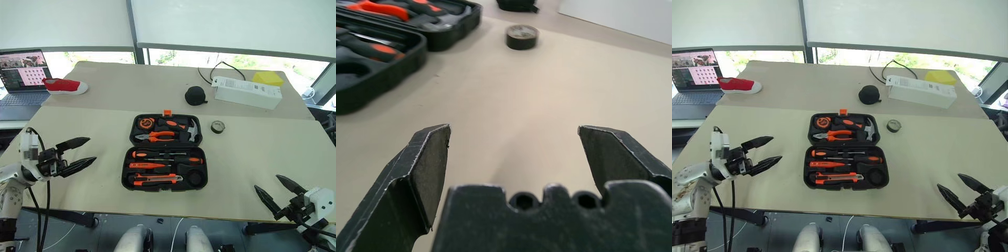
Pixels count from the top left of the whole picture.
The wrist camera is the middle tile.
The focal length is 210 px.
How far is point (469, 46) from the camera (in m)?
0.291
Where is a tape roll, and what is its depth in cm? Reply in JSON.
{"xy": [523, 36], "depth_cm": 29.8}
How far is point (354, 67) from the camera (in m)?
0.204
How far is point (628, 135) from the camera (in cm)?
7.4
